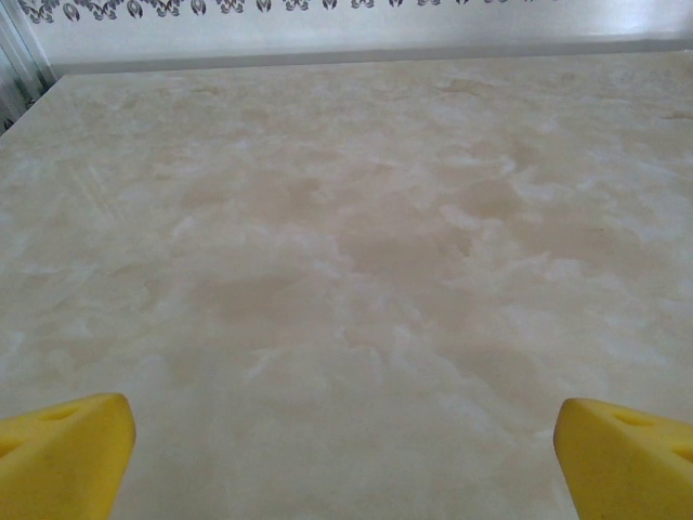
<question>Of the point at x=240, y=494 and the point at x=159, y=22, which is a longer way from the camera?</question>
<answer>the point at x=159, y=22</answer>
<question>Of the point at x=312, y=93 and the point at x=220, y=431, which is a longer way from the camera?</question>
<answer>the point at x=312, y=93</answer>
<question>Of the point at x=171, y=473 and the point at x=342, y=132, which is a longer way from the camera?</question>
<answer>the point at x=342, y=132</answer>
